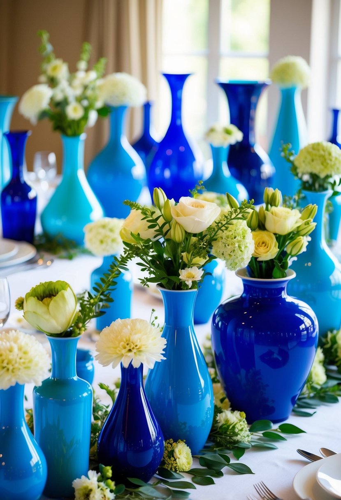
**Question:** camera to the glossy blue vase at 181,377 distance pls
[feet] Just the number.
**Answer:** 4.8

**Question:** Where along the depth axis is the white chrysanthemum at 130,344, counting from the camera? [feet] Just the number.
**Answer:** 4.3

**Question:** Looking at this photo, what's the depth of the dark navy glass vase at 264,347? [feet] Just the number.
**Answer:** 5.1

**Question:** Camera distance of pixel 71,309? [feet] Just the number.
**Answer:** 4.3

